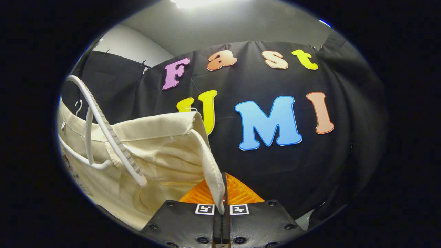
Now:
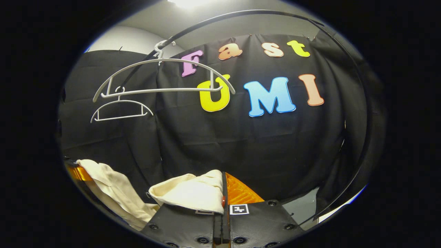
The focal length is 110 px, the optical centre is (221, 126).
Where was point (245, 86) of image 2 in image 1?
[237, 107]
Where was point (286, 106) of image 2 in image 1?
[290, 136]
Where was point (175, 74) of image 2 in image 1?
[156, 86]
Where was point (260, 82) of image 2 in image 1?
[258, 103]
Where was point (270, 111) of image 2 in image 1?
[268, 143]
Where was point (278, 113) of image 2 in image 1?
[278, 146]
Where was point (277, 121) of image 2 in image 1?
[277, 155]
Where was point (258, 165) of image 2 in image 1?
hidden
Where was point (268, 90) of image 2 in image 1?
[267, 114]
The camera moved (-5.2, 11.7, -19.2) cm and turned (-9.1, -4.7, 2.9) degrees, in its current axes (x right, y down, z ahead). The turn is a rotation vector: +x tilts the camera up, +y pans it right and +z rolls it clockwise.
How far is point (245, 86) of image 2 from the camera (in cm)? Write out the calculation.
Match in image 1: (237, 107)
Lens distortion: too large to triangulate
Estimated depth ≈ 73.0 cm
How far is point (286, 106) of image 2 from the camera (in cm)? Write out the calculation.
Match in image 1: (290, 136)
Lens distortion: too large to triangulate
Estimated depth ≈ 63.4 cm
